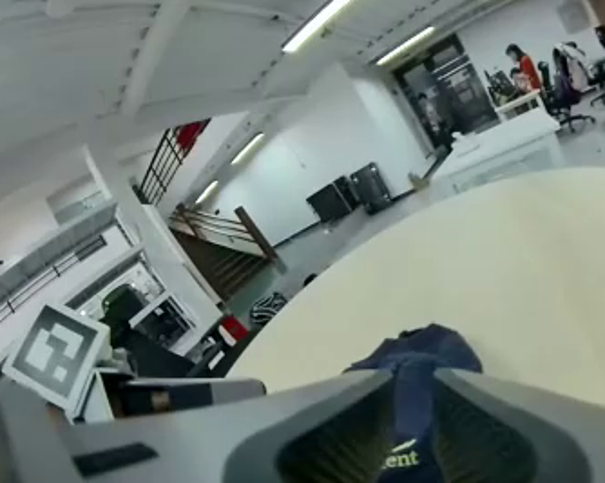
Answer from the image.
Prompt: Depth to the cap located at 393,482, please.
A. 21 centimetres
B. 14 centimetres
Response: B

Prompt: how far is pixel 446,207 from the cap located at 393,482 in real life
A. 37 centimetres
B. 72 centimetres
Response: B

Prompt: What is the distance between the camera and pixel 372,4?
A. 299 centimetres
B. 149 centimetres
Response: A

